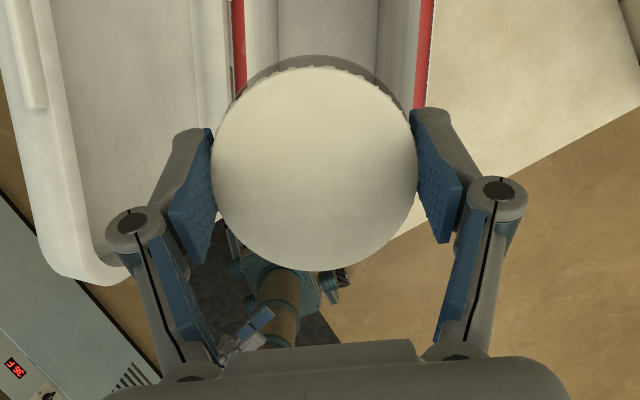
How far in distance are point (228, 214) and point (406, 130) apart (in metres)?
0.068

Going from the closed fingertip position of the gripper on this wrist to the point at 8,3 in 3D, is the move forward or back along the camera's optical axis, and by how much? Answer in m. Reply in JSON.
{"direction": "forward", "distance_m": 0.089}

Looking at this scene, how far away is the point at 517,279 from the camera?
6.136 feet

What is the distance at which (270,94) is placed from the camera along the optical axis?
0.121 m

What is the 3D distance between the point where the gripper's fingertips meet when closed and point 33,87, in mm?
219

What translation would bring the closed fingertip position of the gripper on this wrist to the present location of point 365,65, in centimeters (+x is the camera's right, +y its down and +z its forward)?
(9.2, -24.9, 59.2)

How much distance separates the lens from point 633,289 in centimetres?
188.8

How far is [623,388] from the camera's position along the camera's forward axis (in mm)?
2063

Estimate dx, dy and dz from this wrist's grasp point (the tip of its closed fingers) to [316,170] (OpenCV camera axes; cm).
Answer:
(0.1, 0.5, -0.8)

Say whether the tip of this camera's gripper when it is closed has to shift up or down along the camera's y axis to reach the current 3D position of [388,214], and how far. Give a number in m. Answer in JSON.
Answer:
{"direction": "down", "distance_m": 0.020}

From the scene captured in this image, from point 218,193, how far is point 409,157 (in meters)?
0.067

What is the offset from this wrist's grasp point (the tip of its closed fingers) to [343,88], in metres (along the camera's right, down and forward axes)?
(0.010, -0.021, -0.015)

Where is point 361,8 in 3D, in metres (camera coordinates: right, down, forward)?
(0.078, -0.361, 0.699)

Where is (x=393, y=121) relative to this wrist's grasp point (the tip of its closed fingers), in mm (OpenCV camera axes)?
(27, -11, -12)

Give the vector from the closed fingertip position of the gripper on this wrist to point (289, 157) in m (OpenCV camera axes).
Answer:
(-0.008, 0.000, -0.009)

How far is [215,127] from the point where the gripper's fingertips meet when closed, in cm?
39.1

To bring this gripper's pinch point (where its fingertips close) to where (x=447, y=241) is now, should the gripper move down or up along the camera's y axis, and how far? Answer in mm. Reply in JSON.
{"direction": "down", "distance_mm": 28}

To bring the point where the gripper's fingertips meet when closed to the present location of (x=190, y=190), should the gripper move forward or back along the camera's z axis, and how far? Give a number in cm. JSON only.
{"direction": "back", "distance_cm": 2.4}

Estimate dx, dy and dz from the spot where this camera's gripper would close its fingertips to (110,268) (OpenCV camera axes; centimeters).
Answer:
(-17.4, 7.3, 17.7)

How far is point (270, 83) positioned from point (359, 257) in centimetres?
6.9
